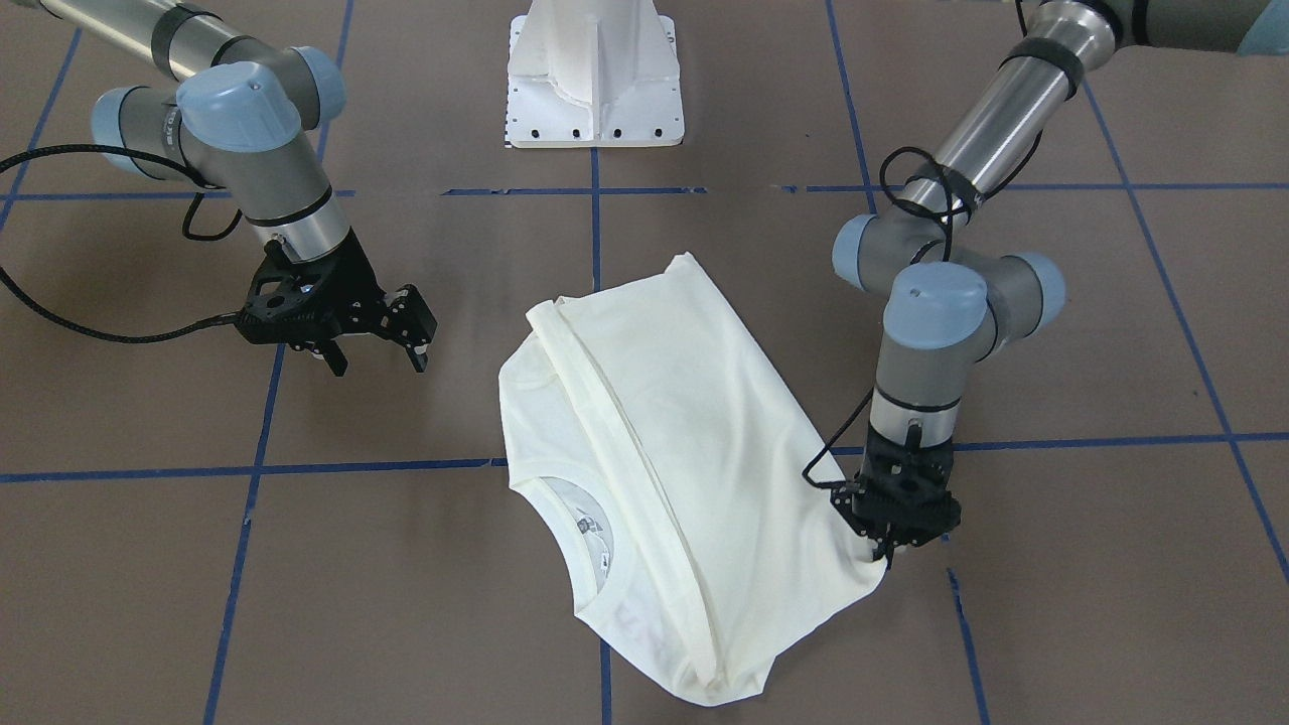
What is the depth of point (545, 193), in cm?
99.2
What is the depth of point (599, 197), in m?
0.99
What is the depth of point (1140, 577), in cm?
80.7
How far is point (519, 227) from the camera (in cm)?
96.8
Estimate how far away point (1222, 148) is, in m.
1.09
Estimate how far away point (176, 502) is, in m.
0.79
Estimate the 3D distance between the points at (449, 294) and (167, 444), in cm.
37.0
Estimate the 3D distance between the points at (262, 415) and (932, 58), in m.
1.13
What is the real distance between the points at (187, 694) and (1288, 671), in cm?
117.4
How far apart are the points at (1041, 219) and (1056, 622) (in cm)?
57.0
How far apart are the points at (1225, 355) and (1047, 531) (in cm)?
38.4
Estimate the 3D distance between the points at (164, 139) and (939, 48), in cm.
110.1
